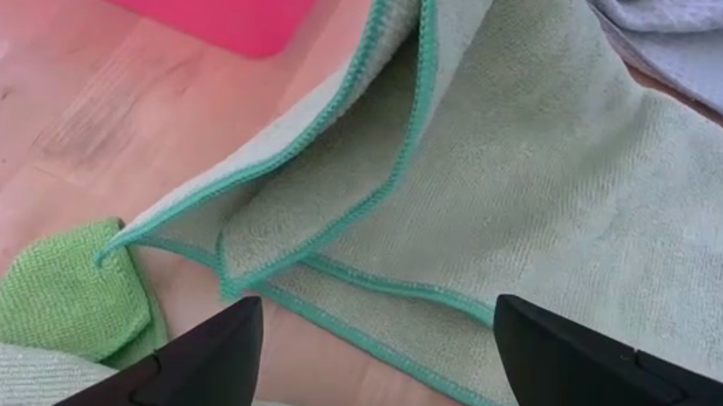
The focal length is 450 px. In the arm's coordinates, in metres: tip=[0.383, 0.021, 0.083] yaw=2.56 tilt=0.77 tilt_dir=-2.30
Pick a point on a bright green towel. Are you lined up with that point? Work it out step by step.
Bright green towel: pixel (73, 306)
Going straight down, the gripper lands at: (338, 368)
Error right in the picture: about -0.106 m
Error up in the picture: about 0.020 m
Picture right, in the arm's axes = (cos(yaw), sin(yaw)) = (cos(2.56), sin(2.56)) = (-0.836, 0.549)
Picture up, in the arm's axes = (-sin(yaw), cos(yaw)) = (-0.549, -0.836)
Move = error right * picture right + error up * picture up = -0.106 * (-0.836, 0.549) + 0.020 * (-0.549, -0.836) = (0.078, -0.075) m
New position = tip + move = (0.383, 0.021) + (0.078, -0.075) = (0.461, -0.054) m
Length of the move = sqrt(0.078^2 + (-0.075)^2) = 0.108 m
Lined up (within 0.02 m)? 0.108 >= 0.02, so no
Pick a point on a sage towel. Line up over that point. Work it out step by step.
Sage towel: pixel (512, 176)
Going straight down, the gripper lands at: (338, 368)
Error right in the picture: about 0.092 m
Error up in the picture: about 0.099 m
Picture right, in the arm's axes = (cos(yaw), sin(yaw)) = (cos(2.56), sin(2.56)) = (-0.836, 0.549)
Picture up, in the arm's axes = (-sin(yaw), cos(yaw)) = (-0.549, -0.836)
Move = error right * picture right + error up * picture up = 0.092 * (-0.836, 0.549) + 0.099 * (-0.549, -0.836) = (-0.131, -0.032) m
New position = tip + move = (0.383, 0.021) + (-0.131, -0.032) = (0.252, -0.011) m
Length of the move = sqrt((-0.131)^2 + (-0.032)^2) = 0.135 m
Lined up to begin with (within 0.02 m)? 0.135 >= 0.02, so no
